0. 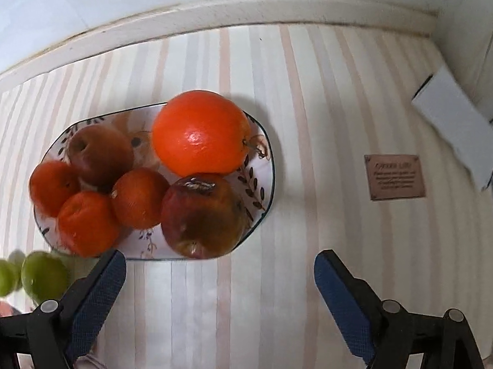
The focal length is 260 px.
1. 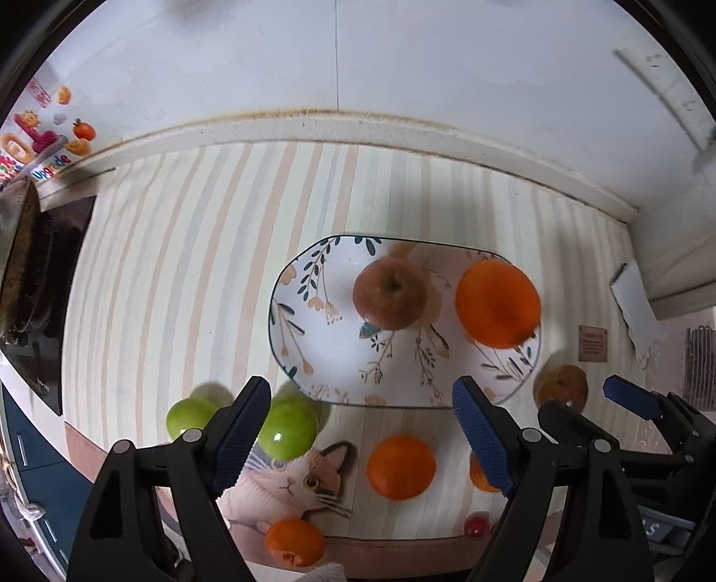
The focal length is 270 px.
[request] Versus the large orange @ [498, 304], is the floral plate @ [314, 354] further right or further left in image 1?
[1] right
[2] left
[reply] 2
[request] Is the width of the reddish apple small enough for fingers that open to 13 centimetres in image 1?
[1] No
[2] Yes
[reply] 2
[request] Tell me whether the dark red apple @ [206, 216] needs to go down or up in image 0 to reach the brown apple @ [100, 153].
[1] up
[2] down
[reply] 1
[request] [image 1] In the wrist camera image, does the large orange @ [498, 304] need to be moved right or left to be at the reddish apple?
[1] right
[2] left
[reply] 2
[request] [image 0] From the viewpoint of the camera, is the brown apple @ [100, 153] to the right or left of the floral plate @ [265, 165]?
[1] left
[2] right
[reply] 1
